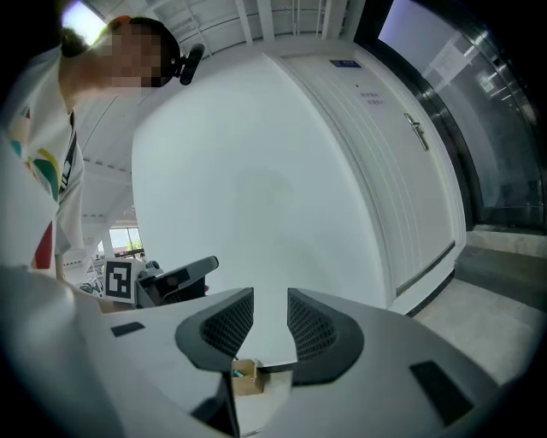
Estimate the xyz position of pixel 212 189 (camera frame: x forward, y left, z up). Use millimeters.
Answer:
(678, 331, 182)

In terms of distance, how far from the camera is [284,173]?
2.082 feet

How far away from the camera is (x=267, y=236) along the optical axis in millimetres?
642

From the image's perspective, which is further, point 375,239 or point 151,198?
point 151,198

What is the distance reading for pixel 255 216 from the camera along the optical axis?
0.649 metres

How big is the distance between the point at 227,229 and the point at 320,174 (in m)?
0.563

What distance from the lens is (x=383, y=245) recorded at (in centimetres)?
60.7

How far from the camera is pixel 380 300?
0.585m

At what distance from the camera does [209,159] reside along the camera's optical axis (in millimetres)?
683

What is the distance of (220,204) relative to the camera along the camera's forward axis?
671 mm

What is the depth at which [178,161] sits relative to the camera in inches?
28.13

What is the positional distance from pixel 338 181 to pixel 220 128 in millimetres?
763

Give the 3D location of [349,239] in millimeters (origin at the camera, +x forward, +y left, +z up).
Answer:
(603, -407, -94)

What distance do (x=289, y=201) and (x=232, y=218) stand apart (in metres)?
0.305

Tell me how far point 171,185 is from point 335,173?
3.306ft

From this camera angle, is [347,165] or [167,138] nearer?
[347,165]
